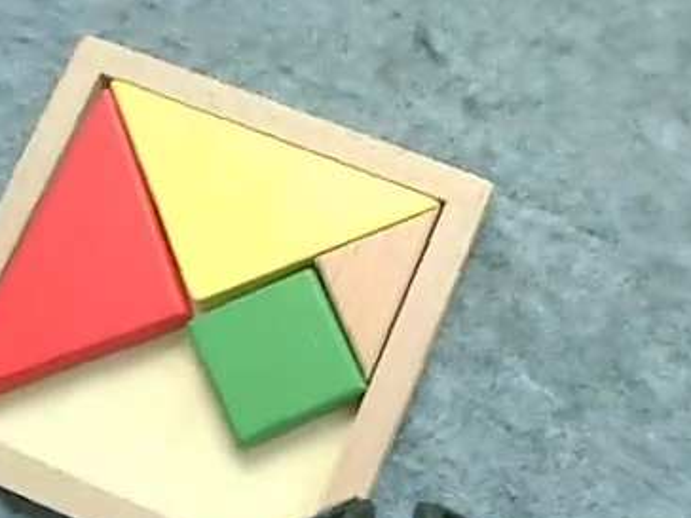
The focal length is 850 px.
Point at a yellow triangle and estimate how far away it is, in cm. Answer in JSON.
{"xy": [249, 202], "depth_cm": 22.1}
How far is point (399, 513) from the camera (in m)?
0.215
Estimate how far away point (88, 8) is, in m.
0.246
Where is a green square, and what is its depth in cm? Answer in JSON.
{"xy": [276, 353], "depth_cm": 21.3}
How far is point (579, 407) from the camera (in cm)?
21.7
